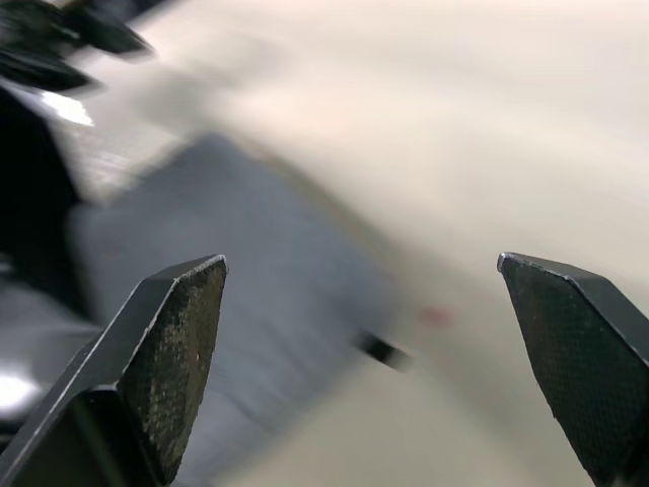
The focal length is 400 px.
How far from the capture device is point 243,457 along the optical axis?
0.181 metres

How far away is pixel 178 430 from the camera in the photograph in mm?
67

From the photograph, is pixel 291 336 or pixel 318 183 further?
pixel 318 183

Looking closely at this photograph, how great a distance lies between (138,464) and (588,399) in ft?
0.239

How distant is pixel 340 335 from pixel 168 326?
13.0 cm

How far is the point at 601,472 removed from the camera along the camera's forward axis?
0.209ft

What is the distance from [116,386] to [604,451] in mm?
75

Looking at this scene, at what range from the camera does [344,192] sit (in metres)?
0.246

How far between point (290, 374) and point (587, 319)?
13.9 cm

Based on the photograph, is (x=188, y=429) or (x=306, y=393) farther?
(x=306, y=393)

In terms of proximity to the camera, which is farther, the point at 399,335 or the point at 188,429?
the point at 399,335

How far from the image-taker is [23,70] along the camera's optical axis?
0.312 m

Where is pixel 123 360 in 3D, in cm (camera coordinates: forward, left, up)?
(5.6, 2.9, -1.7)

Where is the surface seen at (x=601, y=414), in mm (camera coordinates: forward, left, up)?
(64, -45, -28)

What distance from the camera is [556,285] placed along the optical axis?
0.249 feet

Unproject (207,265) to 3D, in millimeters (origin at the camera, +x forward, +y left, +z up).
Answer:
(89, 27, -5)

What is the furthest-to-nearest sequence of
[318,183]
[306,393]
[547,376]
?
[318,183] → [306,393] → [547,376]

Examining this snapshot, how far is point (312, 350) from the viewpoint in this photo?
189 millimetres

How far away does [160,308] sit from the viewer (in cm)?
6.4

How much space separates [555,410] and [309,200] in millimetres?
191

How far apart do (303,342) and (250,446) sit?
0.173 feet

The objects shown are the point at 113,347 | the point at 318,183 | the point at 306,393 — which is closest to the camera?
the point at 113,347

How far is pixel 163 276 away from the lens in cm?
7.4
